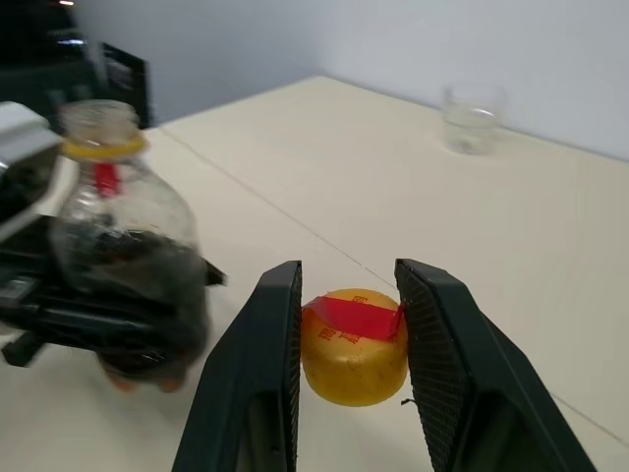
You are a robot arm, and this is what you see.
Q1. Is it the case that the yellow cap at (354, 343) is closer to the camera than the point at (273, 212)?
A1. yes

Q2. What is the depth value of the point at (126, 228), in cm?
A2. roughly 15.8 cm

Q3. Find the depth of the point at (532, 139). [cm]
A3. roughly 56.5 cm

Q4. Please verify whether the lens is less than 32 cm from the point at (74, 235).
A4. yes

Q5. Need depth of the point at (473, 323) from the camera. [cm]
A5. roughly 6.8 cm

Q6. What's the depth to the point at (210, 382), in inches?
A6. roughly 2.4 in

